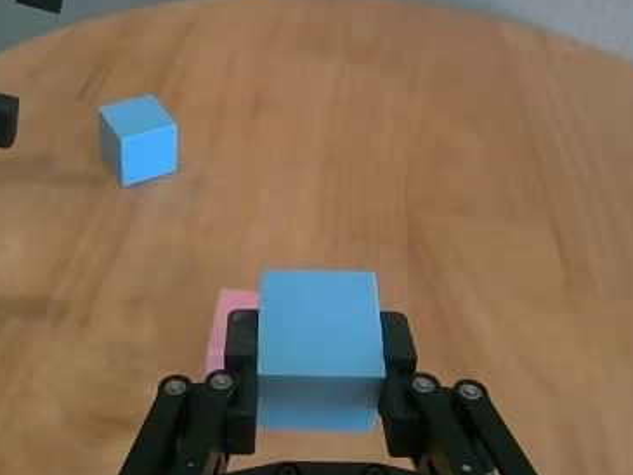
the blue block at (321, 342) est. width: 2.7 cm
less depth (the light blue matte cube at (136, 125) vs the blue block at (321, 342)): The blue block
